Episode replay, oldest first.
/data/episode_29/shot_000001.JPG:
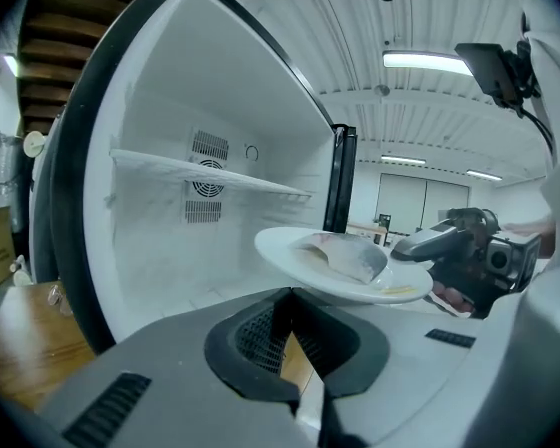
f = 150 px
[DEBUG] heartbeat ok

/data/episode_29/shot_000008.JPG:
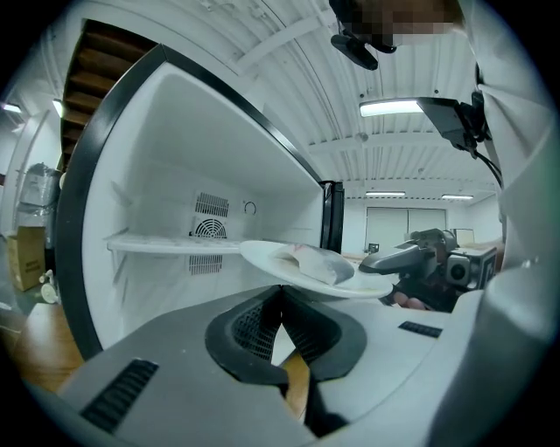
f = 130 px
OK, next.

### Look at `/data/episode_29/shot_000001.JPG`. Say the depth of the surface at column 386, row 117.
Roughly 2583 mm

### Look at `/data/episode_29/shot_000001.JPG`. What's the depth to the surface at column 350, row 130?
Roughly 321 mm

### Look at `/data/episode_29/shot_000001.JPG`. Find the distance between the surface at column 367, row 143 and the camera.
Roughly 4145 mm

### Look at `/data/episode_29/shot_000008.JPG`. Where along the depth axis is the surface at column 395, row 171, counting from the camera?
Roughly 3296 mm

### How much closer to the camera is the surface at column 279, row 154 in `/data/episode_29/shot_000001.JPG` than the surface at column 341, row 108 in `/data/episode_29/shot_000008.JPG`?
1405 mm

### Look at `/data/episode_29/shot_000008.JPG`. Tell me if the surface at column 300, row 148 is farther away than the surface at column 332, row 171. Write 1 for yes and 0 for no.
0

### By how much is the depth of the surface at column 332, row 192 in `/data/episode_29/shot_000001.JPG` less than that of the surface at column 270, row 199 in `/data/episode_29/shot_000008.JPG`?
87 mm

